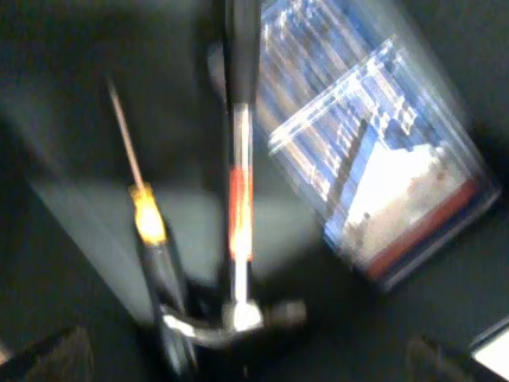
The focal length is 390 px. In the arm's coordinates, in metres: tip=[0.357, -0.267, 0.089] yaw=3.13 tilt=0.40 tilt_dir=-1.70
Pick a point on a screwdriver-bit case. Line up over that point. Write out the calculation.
Screwdriver-bit case: pixel (358, 120)
Spot straight below the gripper: (240, 278)
Gap right in the picture ~ 0.056 m
Gap up in the picture ~ 0.074 m
Picture right, in the arm's axes = (cos(yaw), sin(yaw)) = (cos(3.13), sin(3.13)) = (-1.000, 0.012)
Picture up, in the arm's axes = (-sin(yaw), cos(yaw)) = (-0.012, -1.000)
Move = gap right * picture right + gap up * picture up = 0.056 * (-1.000, 0.012) + 0.074 * (-0.012, -1.000) = (-0.057, -0.073) m
New position = tip + move = (0.357, -0.267) + (-0.057, -0.073) = (0.300, -0.340) m
Length of the move = sqrt((-0.057)**2 + (-0.073)**2) = 0.093 m
Already lined up (within 0.02 m)? 0.093 >= 0.02, so no
